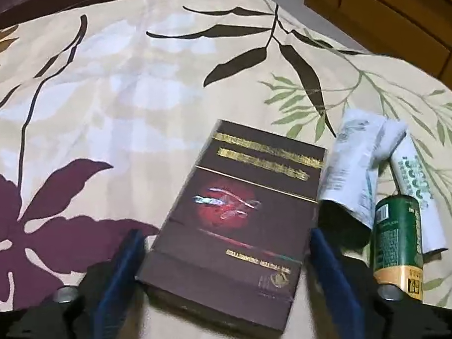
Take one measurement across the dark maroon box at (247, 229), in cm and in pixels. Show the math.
Actual size ≈ 5.3 cm
Opposite edges: (173, 207), (307, 247)
Size in pixels = √((307 - 173)² + (247 - 207)²) = 140 px
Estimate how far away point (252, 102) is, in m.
0.188
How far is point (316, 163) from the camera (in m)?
0.133
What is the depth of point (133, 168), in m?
0.151
